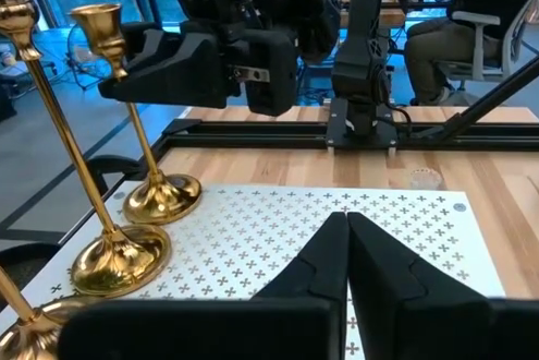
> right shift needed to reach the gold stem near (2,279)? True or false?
false
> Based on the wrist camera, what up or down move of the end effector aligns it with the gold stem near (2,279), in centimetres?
down by 6.2
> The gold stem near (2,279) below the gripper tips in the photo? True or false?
true
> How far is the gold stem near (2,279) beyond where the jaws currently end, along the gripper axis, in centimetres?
5.6
